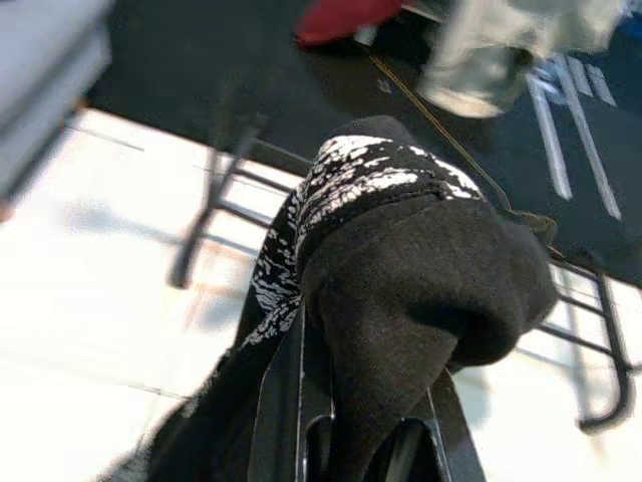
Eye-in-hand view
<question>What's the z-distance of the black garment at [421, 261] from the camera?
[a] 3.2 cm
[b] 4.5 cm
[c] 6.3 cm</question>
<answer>c</answer>
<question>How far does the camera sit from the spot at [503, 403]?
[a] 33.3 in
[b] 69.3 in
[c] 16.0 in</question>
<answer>a</answer>
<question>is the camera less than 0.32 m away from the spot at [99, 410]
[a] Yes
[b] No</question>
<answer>b</answer>
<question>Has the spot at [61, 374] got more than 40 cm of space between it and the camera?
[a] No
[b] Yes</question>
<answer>b</answer>
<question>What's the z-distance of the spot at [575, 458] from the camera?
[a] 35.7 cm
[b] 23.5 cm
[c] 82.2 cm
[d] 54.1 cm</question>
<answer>c</answer>
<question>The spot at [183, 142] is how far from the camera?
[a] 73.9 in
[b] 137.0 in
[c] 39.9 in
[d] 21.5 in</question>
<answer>c</answer>
